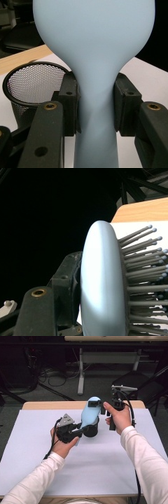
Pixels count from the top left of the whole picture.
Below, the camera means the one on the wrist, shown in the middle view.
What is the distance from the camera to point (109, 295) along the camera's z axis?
6.6cm

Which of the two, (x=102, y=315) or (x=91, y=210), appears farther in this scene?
(x=91, y=210)

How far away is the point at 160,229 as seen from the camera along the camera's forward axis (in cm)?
39.6

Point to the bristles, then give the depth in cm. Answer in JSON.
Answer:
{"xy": [147, 277], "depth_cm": 8.1}

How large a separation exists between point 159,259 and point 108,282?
35 mm

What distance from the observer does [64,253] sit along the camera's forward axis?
1319mm

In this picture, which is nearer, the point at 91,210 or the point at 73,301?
the point at 73,301

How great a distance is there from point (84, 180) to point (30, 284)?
904mm

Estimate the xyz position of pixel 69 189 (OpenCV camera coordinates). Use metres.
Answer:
(-0.109, -0.475, 1.276)

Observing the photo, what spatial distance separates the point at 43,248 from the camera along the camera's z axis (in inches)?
48.14

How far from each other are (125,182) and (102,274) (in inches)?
60.33

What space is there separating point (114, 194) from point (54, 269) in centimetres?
90.3

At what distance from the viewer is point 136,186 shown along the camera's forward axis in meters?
1.476

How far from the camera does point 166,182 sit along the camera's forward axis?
1434 mm

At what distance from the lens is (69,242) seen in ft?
4.358

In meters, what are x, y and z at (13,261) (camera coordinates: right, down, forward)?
(-0.454, 0.062, 1.124)

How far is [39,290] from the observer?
0.234 ft
